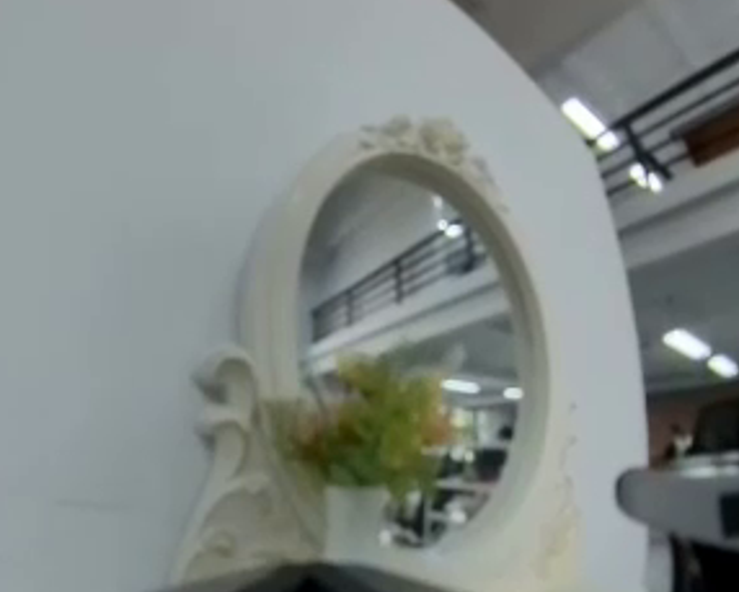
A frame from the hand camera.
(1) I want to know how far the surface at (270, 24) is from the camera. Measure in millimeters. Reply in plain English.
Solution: 613 mm.
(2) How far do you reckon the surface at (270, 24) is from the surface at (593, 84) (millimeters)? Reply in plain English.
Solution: That's roughly 5489 mm.
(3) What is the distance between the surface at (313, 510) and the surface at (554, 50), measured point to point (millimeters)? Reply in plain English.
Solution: approx 5444 mm
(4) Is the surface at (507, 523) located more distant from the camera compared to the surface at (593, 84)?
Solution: no
